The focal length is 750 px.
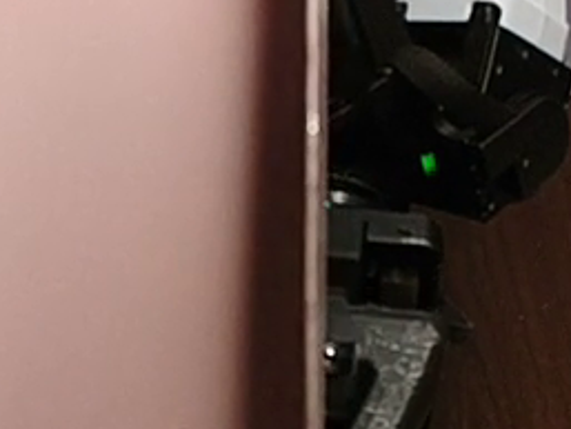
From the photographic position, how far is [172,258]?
10.1 cm

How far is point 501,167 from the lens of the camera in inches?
10.26

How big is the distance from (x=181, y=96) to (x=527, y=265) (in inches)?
23.10

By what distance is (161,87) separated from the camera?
0.345 feet

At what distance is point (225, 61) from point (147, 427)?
5.2 cm

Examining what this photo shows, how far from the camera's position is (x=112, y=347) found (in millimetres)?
98

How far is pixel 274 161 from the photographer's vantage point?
102mm

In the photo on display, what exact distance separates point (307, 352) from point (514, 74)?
20.6 cm

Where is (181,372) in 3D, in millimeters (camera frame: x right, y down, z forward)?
(-14, 21, 98)

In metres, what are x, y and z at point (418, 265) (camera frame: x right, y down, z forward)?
(0.031, 0.012, 0.173)

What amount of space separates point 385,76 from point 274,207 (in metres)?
0.159

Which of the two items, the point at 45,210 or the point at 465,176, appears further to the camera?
the point at 465,176

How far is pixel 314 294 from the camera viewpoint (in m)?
0.098

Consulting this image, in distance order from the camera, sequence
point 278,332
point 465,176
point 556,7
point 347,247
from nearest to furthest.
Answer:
1. point 278,332
2. point 347,247
3. point 465,176
4. point 556,7

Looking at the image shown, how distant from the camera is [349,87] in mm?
242

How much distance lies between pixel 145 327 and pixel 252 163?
0.027 metres

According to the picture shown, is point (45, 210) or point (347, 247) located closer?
point (45, 210)

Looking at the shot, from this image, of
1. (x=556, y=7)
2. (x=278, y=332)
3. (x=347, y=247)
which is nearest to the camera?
(x=278, y=332)

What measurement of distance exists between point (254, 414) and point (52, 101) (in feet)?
0.175

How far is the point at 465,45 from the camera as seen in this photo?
27.0 cm

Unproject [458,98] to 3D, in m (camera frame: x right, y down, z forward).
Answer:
(0.060, -0.041, 0.255)

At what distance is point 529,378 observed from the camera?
22.49 inches

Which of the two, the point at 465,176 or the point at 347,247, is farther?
the point at 465,176
